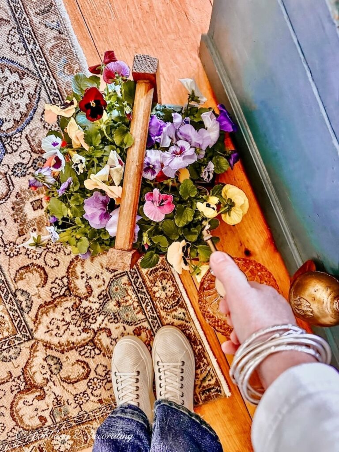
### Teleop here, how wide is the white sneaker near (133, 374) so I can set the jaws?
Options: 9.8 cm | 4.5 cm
9.8 cm

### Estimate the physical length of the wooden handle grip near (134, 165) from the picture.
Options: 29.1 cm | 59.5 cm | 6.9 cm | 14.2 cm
29.1 cm

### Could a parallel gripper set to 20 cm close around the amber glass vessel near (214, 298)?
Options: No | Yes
Yes

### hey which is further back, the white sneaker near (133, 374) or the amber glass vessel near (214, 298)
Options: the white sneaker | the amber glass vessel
the white sneaker

